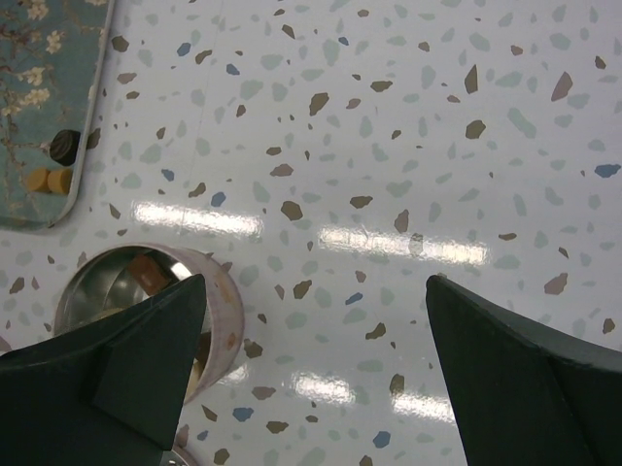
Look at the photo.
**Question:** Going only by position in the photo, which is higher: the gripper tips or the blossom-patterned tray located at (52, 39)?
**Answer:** The blossom-patterned tray located at (52, 39).

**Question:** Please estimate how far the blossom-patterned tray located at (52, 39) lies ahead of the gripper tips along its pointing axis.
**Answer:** 32.4cm.

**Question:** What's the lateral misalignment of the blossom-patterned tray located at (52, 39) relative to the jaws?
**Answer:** 27.3cm to the left.

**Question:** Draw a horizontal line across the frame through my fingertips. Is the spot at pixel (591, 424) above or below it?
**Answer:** Below.

